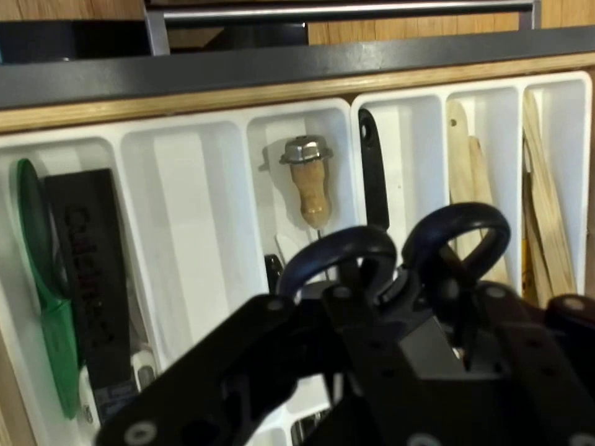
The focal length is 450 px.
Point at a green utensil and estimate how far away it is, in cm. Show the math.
Position in the image: (31, 203)
Edge pixels: (24, 158), (76, 412)
Apparent span = sqrt((76 - 24)^2 + (412 - 158)^2) = 259 px
Real span ≈ 20.8 cm
Depth = focal length * real span / apparent span = 450 * 20.8 / 259 = 36.1 cm
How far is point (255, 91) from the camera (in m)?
0.327
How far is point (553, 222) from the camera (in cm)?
50.9
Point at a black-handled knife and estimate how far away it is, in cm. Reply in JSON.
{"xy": [375, 199], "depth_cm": 43.9}
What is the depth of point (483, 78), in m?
0.437
